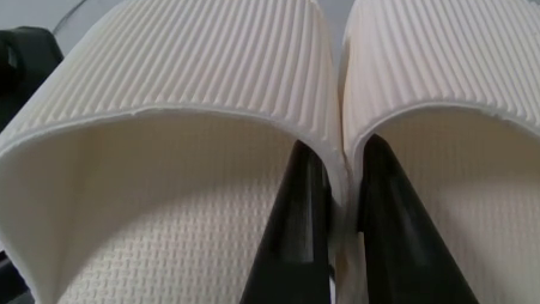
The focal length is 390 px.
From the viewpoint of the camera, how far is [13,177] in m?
0.12

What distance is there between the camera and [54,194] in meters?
0.14

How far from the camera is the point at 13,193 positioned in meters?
0.13

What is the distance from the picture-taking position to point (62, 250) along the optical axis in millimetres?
138

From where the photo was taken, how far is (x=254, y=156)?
0.470 feet

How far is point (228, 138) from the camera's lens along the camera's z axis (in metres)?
0.14
